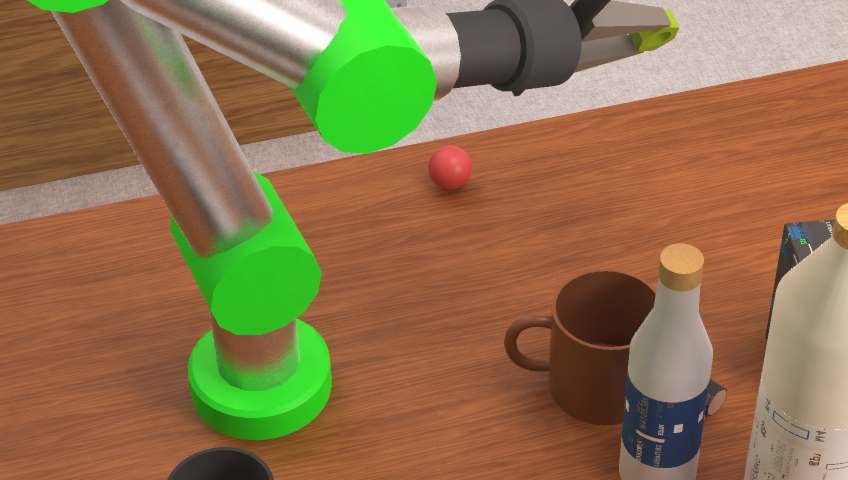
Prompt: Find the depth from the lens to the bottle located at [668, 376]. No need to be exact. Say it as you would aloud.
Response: One hundred twenty-four centimetres

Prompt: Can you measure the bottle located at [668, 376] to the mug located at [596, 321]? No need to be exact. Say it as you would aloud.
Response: Twenty centimetres

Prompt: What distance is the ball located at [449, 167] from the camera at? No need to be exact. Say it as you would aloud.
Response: One hundred fifty-seven centimetres

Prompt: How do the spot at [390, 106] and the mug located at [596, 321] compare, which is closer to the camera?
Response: The spot at [390, 106]

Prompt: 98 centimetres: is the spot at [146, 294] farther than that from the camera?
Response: Yes

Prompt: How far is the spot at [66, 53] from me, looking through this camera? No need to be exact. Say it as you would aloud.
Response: Two hundred seventy-one centimetres

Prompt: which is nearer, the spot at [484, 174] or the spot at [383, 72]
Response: The spot at [383, 72]

